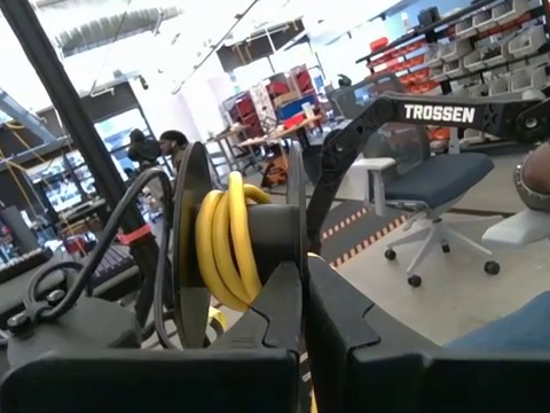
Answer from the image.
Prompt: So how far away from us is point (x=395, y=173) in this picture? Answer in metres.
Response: Close to 2.071 m.

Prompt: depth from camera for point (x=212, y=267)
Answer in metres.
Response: Roughly 0.114 m.

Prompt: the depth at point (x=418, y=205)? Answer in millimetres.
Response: Roughly 1853 mm from the viewpoint.

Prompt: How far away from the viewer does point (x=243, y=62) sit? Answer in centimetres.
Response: About 540.3 cm from the camera.

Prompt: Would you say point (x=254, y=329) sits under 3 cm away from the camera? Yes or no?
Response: No.

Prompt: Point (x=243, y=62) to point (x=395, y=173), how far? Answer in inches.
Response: Approximately 157.6 in.

